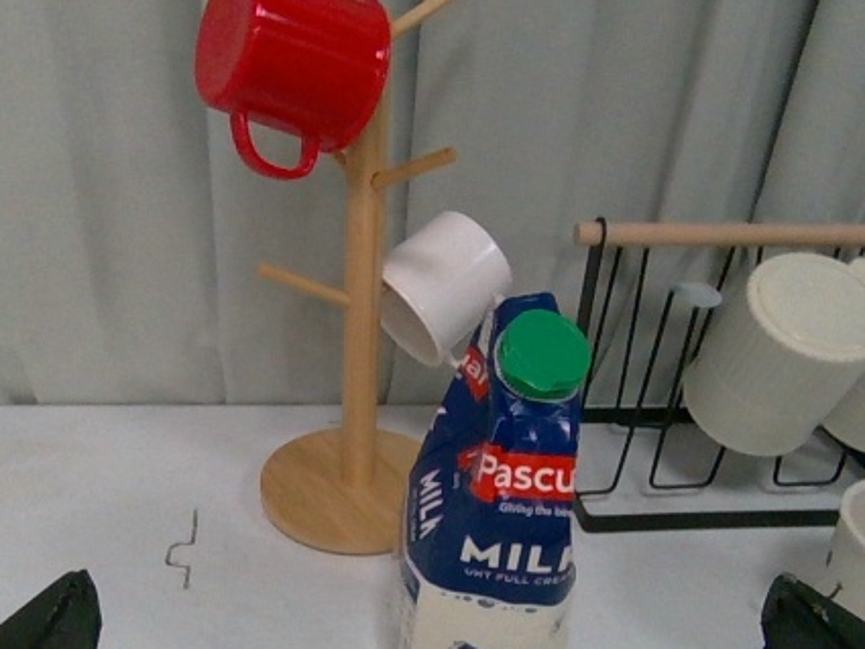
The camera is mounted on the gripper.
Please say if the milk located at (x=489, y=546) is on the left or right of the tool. right
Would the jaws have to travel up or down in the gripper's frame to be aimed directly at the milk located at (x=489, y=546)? down
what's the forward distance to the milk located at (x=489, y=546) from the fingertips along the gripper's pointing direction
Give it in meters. 0.148 meters
